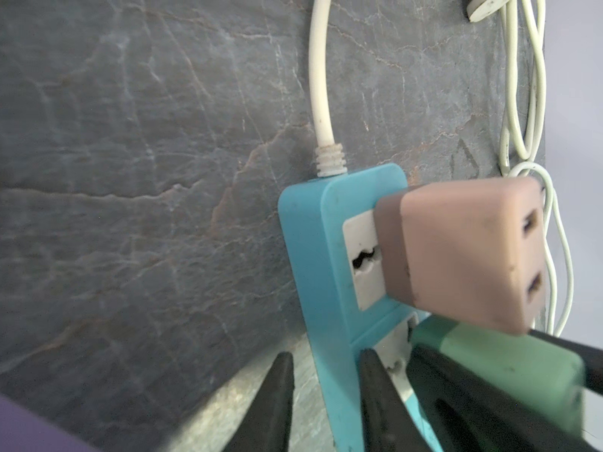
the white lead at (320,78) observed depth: 0.110 m
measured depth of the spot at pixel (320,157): 0.106 m
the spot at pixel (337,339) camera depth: 0.097 m
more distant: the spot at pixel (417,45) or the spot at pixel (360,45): the spot at pixel (417,45)
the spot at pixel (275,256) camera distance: 0.110 m
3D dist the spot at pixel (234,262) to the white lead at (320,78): 0.081 m
